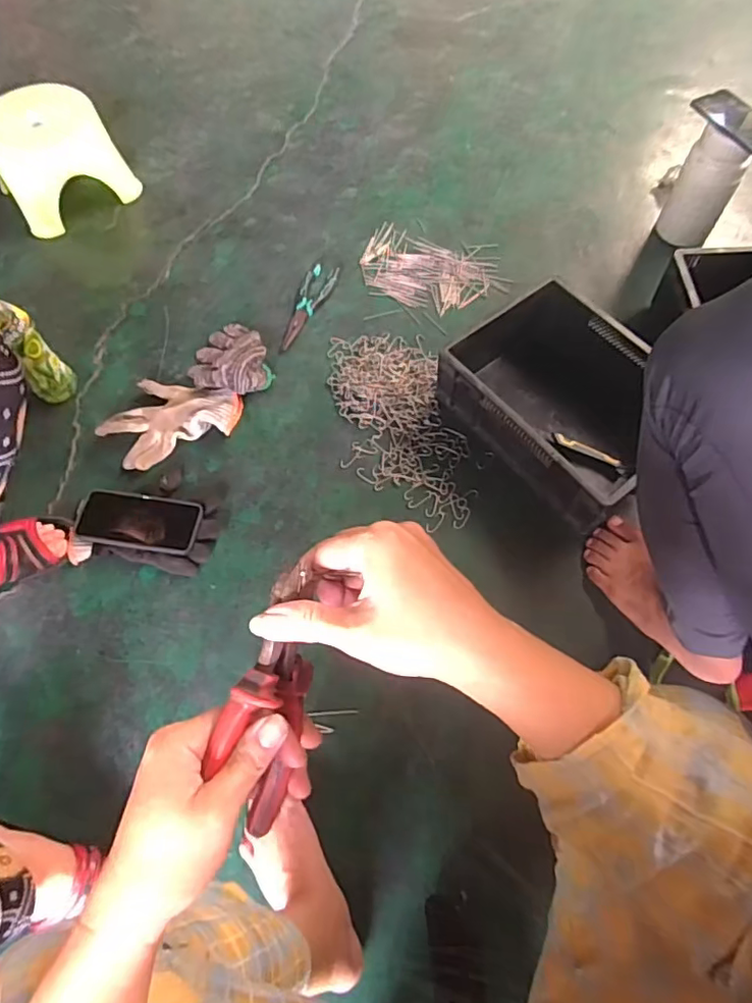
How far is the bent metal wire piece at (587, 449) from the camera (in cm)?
88.7
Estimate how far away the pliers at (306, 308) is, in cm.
103.8
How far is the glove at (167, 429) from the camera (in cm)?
92.2
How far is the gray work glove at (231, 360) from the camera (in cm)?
97.0
